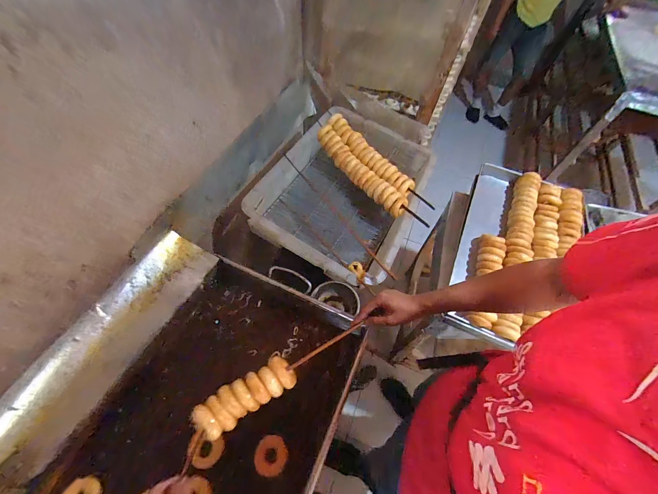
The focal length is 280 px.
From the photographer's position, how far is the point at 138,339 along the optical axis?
669 millimetres

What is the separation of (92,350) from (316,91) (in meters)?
1.154

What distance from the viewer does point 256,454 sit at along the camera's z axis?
61.4cm

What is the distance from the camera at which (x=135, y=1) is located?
1.617 ft

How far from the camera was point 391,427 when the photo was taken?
1.312m

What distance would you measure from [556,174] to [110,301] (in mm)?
2380

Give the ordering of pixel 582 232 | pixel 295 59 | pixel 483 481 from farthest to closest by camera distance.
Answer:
pixel 295 59
pixel 582 232
pixel 483 481

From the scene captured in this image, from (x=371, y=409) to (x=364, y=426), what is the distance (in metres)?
0.080

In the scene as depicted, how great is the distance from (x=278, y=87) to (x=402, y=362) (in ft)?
4.477

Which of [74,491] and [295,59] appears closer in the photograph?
[74,491]

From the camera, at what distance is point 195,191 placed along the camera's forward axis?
79.0 centimetres

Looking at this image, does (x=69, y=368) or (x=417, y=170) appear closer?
(x=69, y=368)

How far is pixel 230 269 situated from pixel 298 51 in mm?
841

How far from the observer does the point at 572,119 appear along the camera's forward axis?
6.593 feet

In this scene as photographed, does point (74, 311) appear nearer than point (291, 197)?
Yes

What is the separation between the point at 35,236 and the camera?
462 mm

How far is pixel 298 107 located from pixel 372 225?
25.29 inches

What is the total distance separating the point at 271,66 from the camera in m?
1.110

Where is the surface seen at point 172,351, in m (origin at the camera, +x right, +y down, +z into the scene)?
(-0.394, 0.261, 0.706)

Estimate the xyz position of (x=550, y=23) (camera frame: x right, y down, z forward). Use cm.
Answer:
(136.8, -137.7, 173.7)

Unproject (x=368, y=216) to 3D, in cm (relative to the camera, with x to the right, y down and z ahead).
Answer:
(14.3, -11.1, 101.1)

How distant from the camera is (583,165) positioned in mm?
1774

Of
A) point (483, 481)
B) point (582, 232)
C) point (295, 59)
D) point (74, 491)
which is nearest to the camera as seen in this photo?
point (483, 481)
